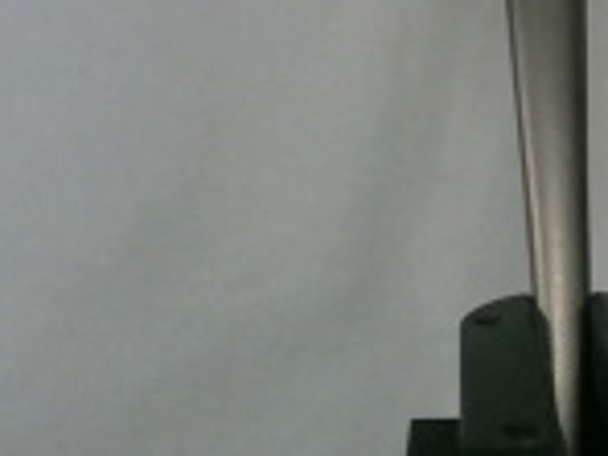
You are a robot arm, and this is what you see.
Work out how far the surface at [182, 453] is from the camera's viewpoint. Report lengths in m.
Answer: Approximately 0.142 meters.
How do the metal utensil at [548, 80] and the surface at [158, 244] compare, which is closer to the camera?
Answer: Should be the metal utensil at [548, 80].
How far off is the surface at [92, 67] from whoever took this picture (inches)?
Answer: I'd say 6.0 inches.
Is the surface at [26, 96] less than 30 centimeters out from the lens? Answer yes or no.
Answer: yes
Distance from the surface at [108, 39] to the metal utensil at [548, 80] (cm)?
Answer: I get 8.3 centimeters.
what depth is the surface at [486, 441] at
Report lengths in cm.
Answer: 7.3 centimeters.
